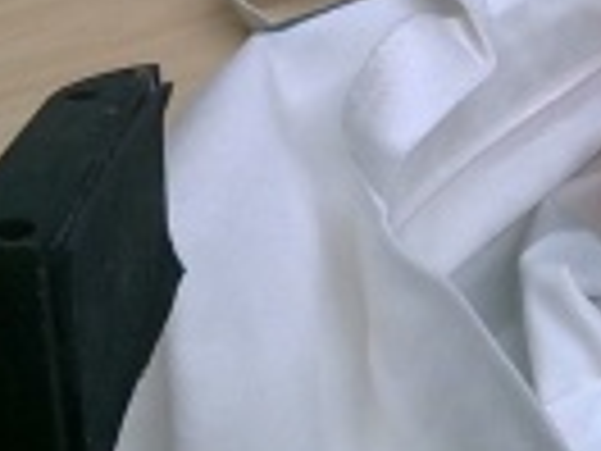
the spot at pixel [589, 407] distance from viewpoint ... 26.0cm.
the spot at pixel [307, 134] distance from viewpoint ... 22.6cm.
the spot at pixel [52, 384] distance from viewpoint ... 8.1cm.
